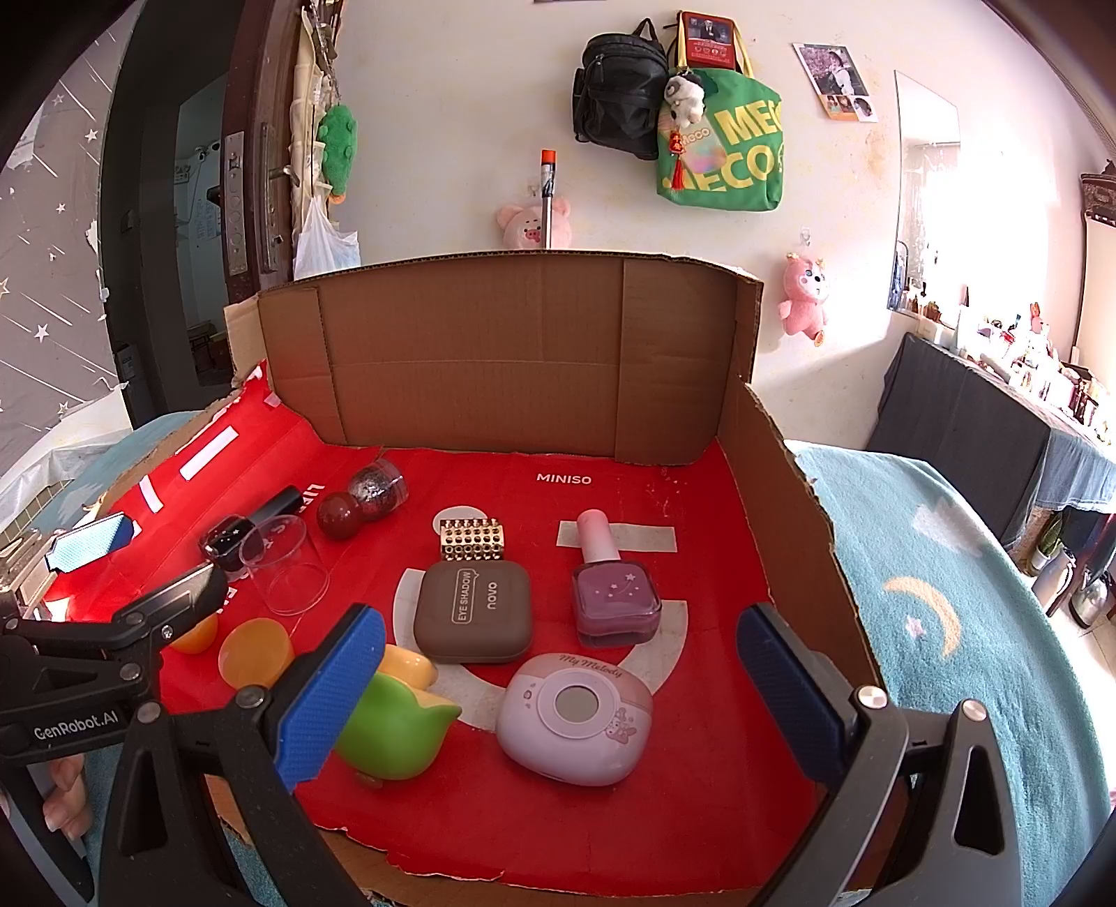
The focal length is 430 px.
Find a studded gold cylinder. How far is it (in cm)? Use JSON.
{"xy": [473, 541], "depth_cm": 19.3}
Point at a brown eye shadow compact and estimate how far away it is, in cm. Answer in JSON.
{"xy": [475, 611], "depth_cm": 16.1}
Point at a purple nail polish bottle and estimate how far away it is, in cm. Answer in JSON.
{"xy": [614, 587], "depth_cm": 17.3}
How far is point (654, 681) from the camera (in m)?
0.155
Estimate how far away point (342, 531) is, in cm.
21.2
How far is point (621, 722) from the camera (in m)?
0.118
